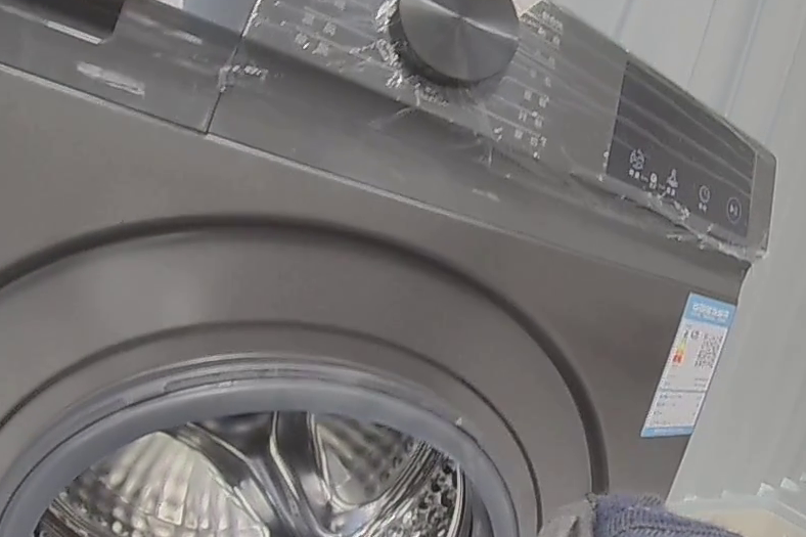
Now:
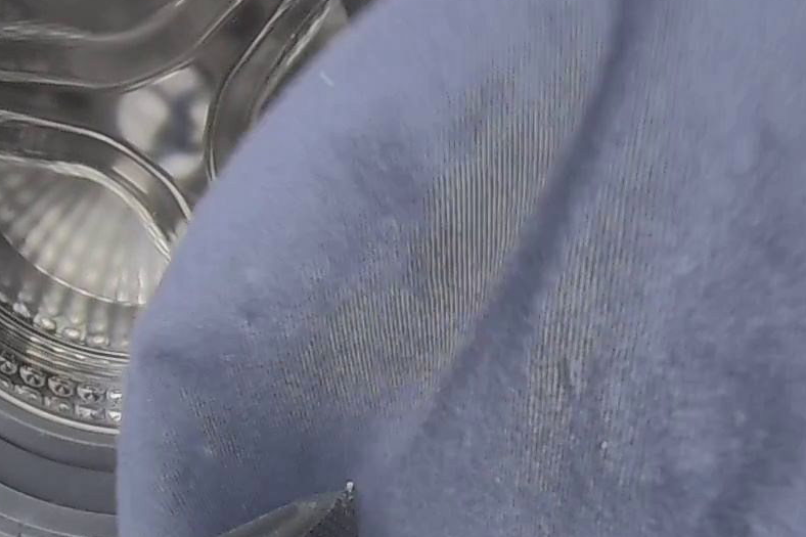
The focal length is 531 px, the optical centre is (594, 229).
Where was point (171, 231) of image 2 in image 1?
[238, 483]
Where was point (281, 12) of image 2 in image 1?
hidden
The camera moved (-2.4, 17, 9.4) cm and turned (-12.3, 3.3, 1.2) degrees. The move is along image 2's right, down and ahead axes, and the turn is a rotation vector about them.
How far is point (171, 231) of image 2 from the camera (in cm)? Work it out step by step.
In image 1: (238, 483)
Lens distortion: too large to triangulate
Depth ≈ 39.1 cm
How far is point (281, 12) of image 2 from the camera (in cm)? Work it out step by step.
In image 1: hidden, so can't triangulate
Depth ≈ 40.6 cm
